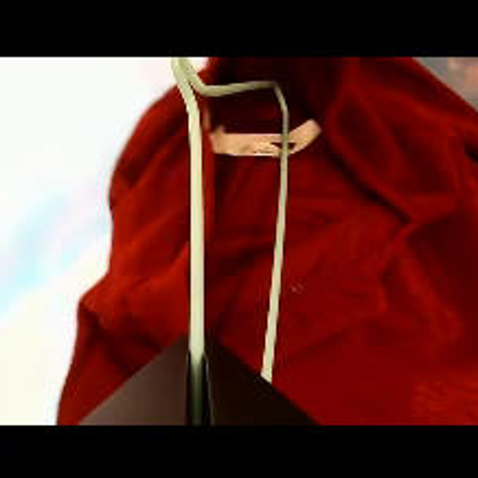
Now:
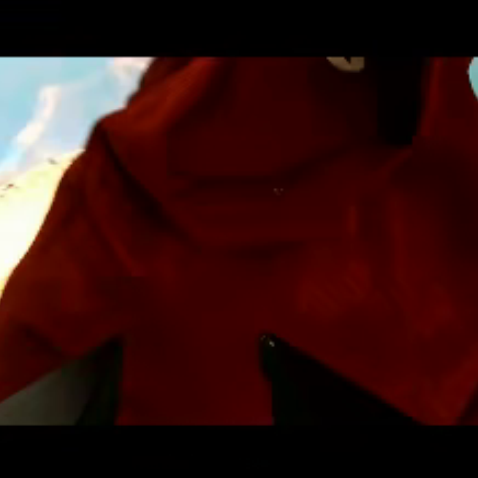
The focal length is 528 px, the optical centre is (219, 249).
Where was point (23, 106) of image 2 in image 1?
[44, 267]
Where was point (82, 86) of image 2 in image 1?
[88, 230]
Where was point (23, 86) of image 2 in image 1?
[40, 249]
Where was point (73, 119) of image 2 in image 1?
[87, 263]
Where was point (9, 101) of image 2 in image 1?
[33, 267]
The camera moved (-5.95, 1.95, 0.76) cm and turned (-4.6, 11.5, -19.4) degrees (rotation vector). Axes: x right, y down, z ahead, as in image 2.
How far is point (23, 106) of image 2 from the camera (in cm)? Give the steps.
Same point in image 1: (44, 267)
Lens distortion: small
With the camera's turn undone = (44, 267) rotated by (4.6, -11.5, 19.4) degrees = (-71, 141)
Parallax in x = -71 - 23 = -94 px
Pixels from centre = -71 - 219 = -290 px
Depth = (focal length * move right - pixels from centre * move ahead) / parallax = (528 * (-5.95) - (-290) * 0.76) / (-94) = (-3141.6 - (-220.4)) / (-94) = -2921.2 / (-94) = 31.1 cm
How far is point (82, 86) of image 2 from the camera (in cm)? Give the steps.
Same point in image 1: (88, 230)
Lens distortion: small
With the camera's turn undone = (88, 230) rotated by (4.6, -11.5, 19.4) degrees = (-9, 120)
Parallax in x = -9 - 82 = -91 px
Pixels from centre = -9 - 219 = -228 px
Depth = (focal length * move right - pixels from centre * move ahead) / parallax = (528 * (-5.95) - (-228) * 0.76) / (-91) = (-3141.6 - (-173.28)) / (-91) = -2968.32 / (-91) = 32.6 cm
